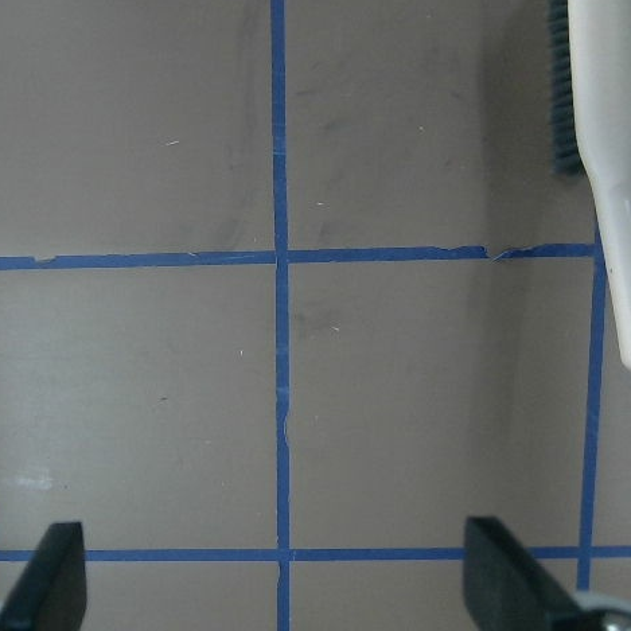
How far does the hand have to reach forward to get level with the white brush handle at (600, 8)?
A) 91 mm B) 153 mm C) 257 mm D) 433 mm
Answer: C
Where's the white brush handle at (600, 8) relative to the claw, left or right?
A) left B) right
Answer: B
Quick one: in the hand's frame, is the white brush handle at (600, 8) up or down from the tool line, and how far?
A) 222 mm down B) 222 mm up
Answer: B
